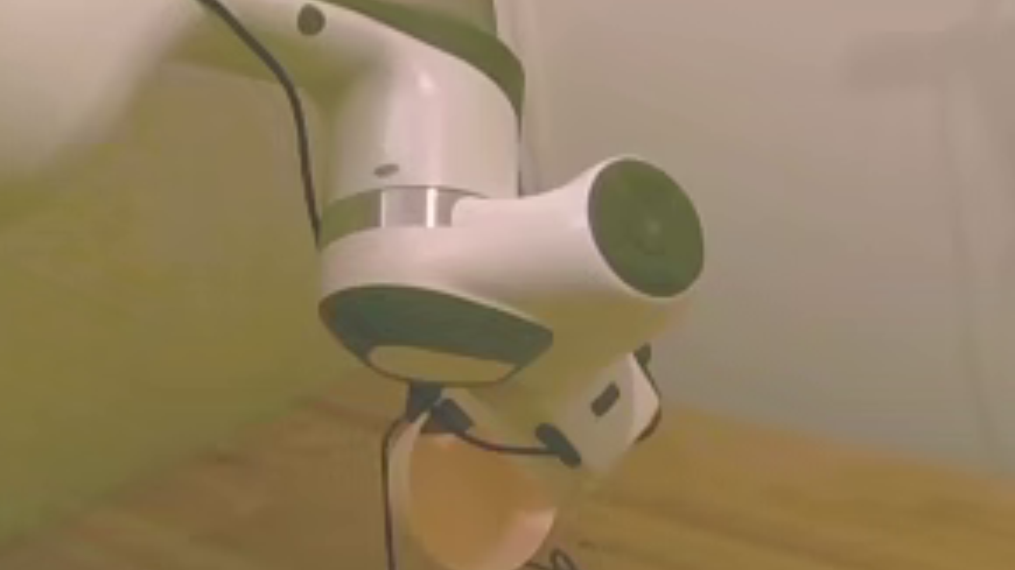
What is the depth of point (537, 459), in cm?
80.4
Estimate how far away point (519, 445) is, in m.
0.808
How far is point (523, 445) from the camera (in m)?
0.805
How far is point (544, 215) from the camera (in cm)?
62.2
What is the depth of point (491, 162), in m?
0.651
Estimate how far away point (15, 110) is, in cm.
46.7
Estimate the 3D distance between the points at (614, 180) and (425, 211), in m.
0.088
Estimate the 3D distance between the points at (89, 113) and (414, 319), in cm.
17.8
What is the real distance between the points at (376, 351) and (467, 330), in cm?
4.6
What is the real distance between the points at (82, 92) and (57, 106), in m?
0.012
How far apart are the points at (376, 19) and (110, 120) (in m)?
0.167
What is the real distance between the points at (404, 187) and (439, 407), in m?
0.274
